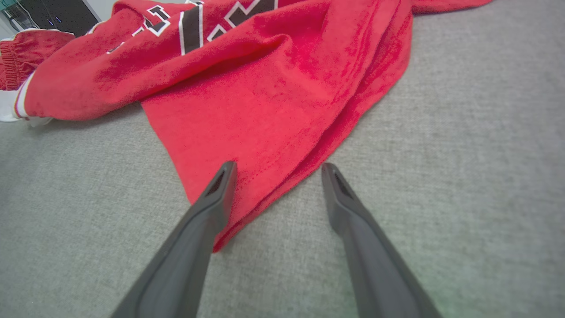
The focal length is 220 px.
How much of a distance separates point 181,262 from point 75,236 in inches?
4.15

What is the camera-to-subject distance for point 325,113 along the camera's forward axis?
11.7cm

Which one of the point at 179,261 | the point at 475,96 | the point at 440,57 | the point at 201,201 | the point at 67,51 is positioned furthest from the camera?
the point at 67,51

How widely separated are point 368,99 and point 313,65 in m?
0.045

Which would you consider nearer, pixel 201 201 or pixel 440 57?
pixel 201 201

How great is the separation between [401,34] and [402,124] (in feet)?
0.233

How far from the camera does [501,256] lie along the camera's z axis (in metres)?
0.069

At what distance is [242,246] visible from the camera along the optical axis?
0.303ft

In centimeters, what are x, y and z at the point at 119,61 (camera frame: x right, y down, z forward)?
(-12.5, -7.3, 16.2)

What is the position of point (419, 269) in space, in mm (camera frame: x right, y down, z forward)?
(48, 40, 74)

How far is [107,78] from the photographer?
0.536 ft

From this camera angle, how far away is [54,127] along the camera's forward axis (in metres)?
0.187

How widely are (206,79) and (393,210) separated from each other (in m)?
0.152

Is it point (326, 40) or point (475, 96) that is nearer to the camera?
point (475, 96)

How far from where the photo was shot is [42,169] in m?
0.158

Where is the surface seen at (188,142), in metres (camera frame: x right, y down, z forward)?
(-0.058, -0.009, 0.134)

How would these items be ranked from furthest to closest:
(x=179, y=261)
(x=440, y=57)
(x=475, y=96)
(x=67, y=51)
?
1. (x=67, y=51)
2. (x=440, y=57)
3. (x=475, y=96)
4. (x=179, y=261)

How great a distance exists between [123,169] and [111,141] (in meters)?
0.035

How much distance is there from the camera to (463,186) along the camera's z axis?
84 millimetres

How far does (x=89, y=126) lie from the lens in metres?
0.171

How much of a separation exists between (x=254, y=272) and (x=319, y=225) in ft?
0.106

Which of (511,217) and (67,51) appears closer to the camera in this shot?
(511,217)

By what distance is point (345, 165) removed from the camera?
10.0 centimetres
